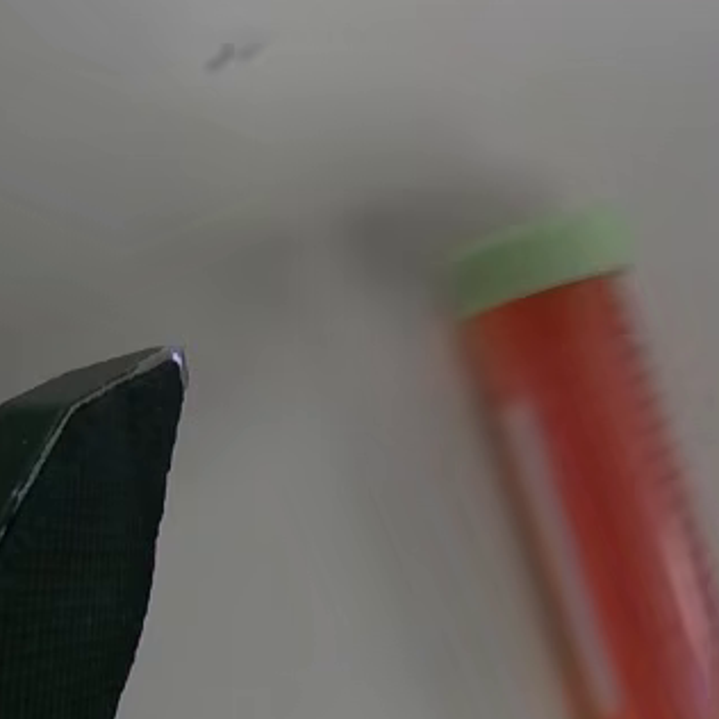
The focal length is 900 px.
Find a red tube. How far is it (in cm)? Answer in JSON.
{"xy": [599, 515], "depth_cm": 15.4}
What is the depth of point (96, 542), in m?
0.076
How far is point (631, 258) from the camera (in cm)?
17.1
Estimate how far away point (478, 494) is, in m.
0.167
